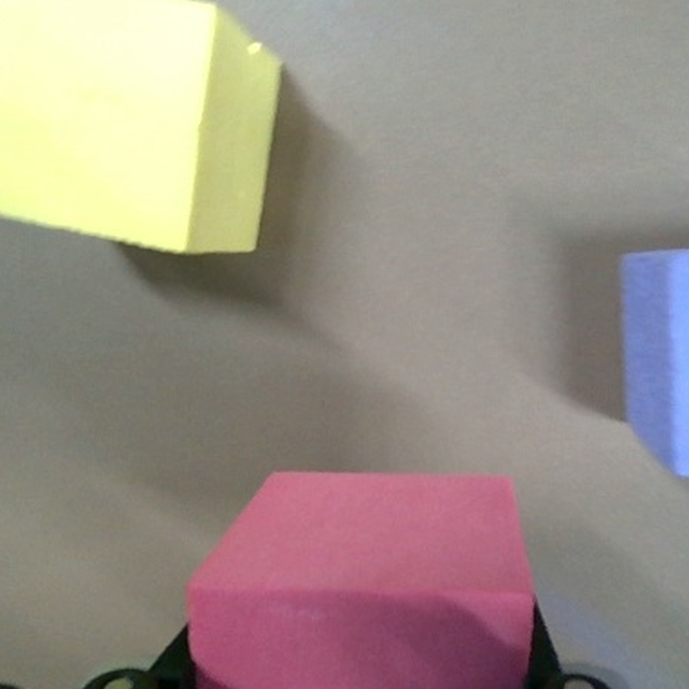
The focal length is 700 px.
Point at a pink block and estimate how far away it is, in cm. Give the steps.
Pixel: (361, 605)
Endpoints: (190, 638), (529, 638)
Apparent span = 529 - 190 = 339 px
Physical span: about 5.8 cm
Depth = focal length * physical span / apparent span = 700 * 5.8 / 339 = 12.0 cm
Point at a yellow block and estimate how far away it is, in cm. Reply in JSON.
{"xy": [132, 109], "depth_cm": 17.9}
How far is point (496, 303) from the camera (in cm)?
23.8
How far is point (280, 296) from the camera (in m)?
0.245
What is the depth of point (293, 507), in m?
0.149
